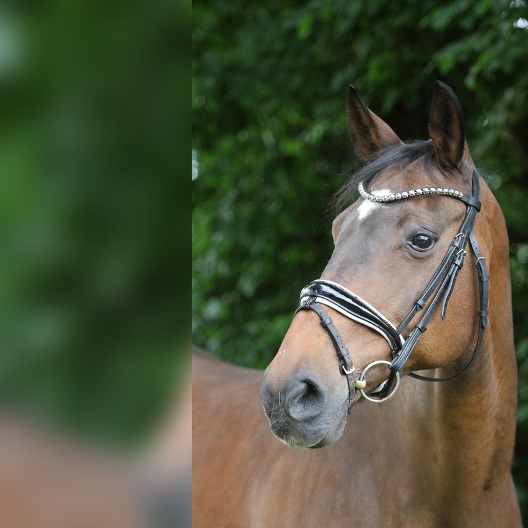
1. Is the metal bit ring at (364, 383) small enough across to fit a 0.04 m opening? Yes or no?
No.
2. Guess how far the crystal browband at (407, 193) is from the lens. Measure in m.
1.87
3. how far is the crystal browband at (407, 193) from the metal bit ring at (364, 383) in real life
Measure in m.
0.34
